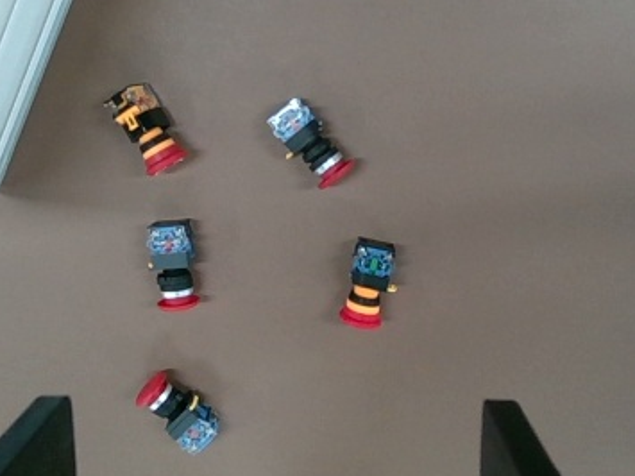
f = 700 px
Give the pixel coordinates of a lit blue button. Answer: This photo doesn't show any lit blue button.
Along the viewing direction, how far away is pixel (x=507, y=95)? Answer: I'd say 59.4 centimetres.
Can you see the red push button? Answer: Yes.
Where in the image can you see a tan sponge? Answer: I don't see any tan sponge in this image.
